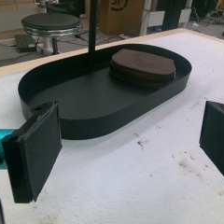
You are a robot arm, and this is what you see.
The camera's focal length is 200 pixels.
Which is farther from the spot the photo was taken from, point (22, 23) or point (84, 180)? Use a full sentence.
Of the two, point (22, 23) and point (84, 180), the farther is point (22, 23).
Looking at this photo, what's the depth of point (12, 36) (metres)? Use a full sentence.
The picture puts point (12, 36) at a depth of 2.21 metres.
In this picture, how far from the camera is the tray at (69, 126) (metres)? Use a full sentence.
The z-distance from the camera to the tray at (69, 126) is 0.22 metres.
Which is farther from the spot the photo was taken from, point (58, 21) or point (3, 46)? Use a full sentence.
When point (58, 21) and point (3, 46) are compared by camera distance, the farther is point (3, 46).
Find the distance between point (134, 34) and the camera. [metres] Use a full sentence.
From where the picture was taken, point (134, 34) is about 2.65 metres away.
